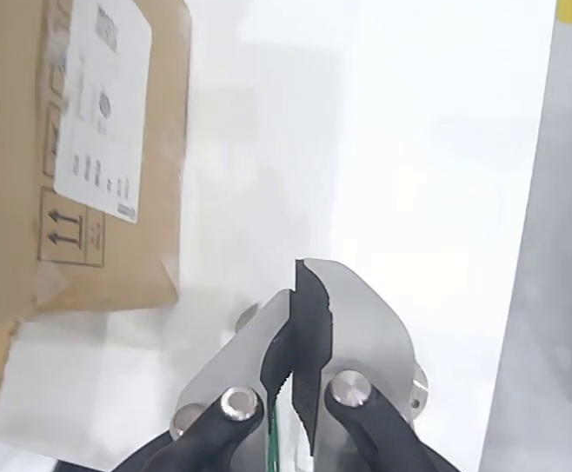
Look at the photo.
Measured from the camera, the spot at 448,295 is 29.5 cm away.
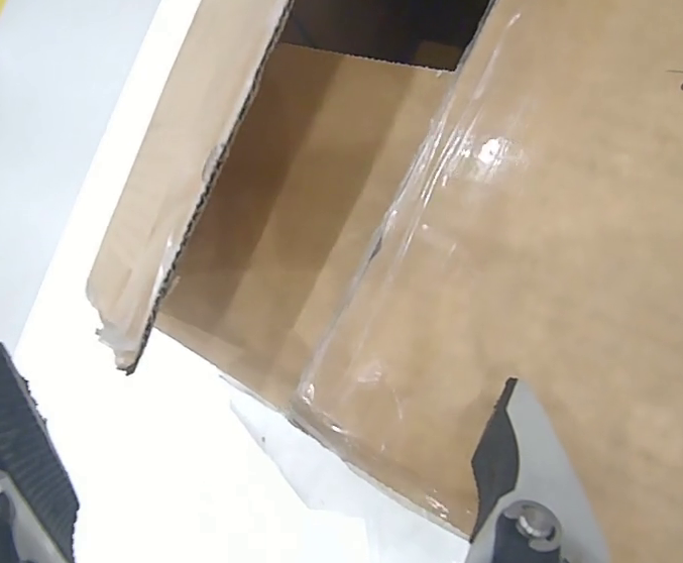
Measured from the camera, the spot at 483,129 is 15.6 cm away.
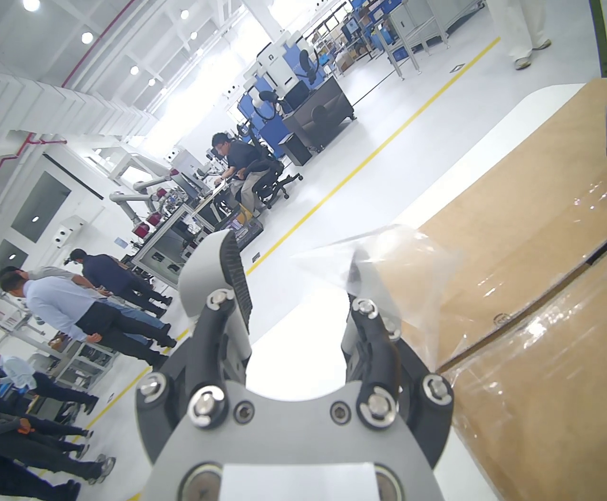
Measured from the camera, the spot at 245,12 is 504.6 cm away.
